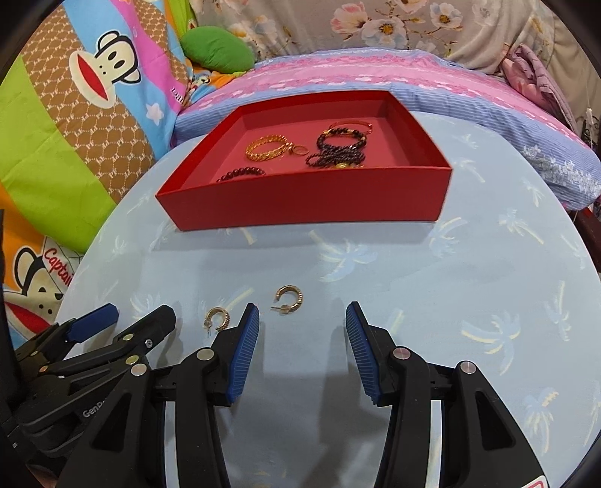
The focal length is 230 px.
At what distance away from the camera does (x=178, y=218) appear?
195 millimetres

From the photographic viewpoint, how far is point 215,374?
7.0 centimetres

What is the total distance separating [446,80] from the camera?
1.320ft

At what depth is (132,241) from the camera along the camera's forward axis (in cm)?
22.5

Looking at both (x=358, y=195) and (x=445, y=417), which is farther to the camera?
(x=358, y=195)

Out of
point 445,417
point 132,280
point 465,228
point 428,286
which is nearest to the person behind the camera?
point 445,417

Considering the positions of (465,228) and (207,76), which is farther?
(207,76)

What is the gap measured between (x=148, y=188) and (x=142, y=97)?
0.25 m

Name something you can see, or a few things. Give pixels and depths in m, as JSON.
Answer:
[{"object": "pink-and-blue striped floral pillow", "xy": [375, 75], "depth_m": 0.415}, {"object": "tray", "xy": [308, 204], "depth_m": 0.168}]

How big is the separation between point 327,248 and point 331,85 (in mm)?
392

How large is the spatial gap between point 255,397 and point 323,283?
0.08 metres

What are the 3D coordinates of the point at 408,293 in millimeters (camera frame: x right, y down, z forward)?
(67, 26, 134)

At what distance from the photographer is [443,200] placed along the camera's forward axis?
145mm

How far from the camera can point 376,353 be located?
0.08 m

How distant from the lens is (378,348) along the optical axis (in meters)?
0.08

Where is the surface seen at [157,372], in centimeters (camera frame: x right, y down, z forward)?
(-5.5, 4.6, 6.7)

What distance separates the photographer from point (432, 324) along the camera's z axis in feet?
0.39

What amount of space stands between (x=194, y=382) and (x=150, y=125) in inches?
20.07
